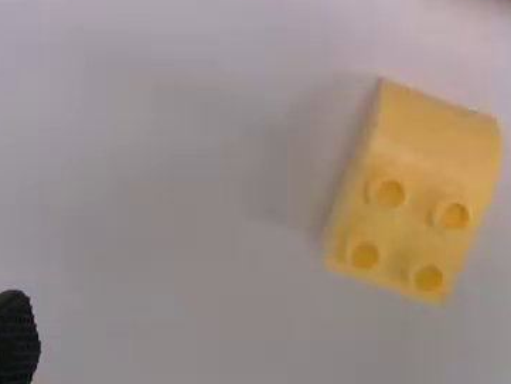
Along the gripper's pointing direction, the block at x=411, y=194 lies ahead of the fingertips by 0.044 m.
